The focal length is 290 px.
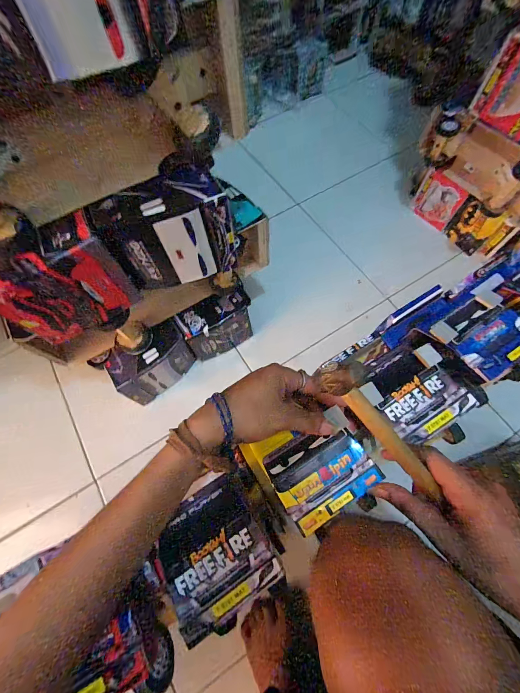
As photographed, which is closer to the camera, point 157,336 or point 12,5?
point 12,5

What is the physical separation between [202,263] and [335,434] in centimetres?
30.2

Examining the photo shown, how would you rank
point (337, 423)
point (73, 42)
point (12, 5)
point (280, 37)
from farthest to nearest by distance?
point (280, 37)
point (337, 423)
point (73, 42)
point (12, 5)

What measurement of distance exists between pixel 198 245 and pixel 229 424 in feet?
0.867

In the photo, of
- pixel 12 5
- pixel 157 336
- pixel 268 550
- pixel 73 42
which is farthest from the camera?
pixel 157 336

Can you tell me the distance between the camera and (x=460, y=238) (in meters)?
0.778

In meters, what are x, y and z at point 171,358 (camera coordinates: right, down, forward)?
(-0.181, 0.023, 0.594)

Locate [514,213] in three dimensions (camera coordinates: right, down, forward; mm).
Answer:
(572, -298, 654)

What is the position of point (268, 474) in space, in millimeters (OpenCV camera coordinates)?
(9, 135, 306)

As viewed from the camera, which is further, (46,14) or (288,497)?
(288,497)

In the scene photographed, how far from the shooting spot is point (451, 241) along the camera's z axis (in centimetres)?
80.7

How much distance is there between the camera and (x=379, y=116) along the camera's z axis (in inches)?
41.92

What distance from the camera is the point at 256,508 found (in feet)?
0.958

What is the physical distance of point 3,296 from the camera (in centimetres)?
32.5

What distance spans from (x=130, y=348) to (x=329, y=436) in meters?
0.409

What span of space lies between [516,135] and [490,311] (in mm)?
479

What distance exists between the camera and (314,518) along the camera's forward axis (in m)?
0.279

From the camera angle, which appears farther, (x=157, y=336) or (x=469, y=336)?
(x=157, y=336)

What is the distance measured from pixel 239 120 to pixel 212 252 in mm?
164

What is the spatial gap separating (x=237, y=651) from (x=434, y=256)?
3.578 ft

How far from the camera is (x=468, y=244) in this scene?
767mm

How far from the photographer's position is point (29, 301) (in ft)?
1.148

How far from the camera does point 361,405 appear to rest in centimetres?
24.6
